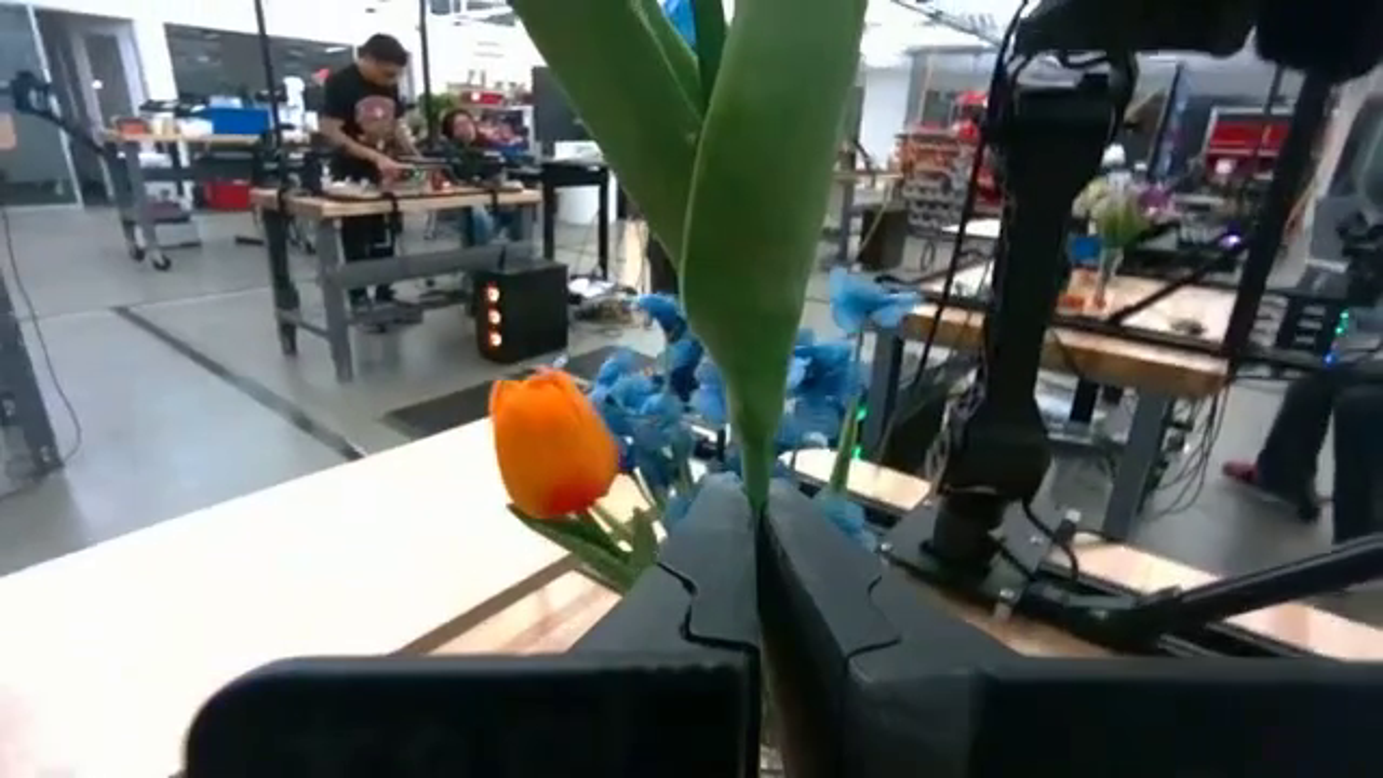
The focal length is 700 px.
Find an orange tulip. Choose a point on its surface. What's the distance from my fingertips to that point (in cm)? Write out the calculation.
Where the fingertips would meet: pixel (760, 517), depth ≈ 11.0 cm
Orange tulip: pixel (554, 441), depth ≈ 19.6 cm
Ahead = object depth - fingertip depth = 19.6 - 11.0 = 8.6 cm
Right of the fingertips ≈ -5.0 cm
Down from the fingertips ≈ -0.6 cm
Total distance = √(ahead² + right² + down²) = √(8.6² + (-5.0)² + (-0.6)²) = 10.0 cm
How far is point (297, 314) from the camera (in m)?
3.518
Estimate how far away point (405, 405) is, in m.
3.010
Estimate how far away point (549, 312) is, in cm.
369.5
